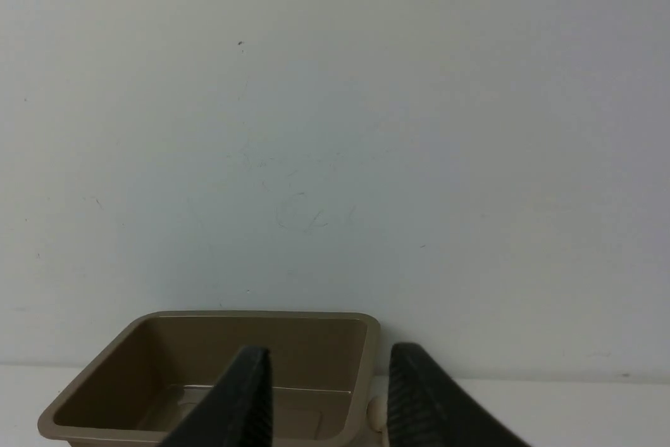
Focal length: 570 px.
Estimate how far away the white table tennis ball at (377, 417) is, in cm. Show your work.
Physical size: about 3.5 cm
Edges: (377, 396), (377, 430)
Apparent size = 430 - 396 = 34 px
Depth = focal length * physical size / apparent size = 570 * 3.5 / 34 = 58.7 cm
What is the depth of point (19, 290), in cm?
77.4
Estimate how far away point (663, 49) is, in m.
0.512
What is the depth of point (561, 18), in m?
0.517
